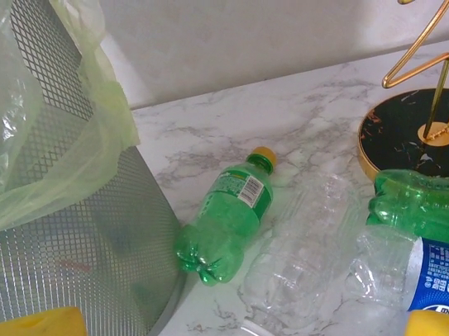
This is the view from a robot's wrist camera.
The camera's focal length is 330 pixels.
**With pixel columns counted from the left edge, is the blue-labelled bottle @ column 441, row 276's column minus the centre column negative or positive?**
positive

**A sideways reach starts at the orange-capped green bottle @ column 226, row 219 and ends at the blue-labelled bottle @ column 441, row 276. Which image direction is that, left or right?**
right

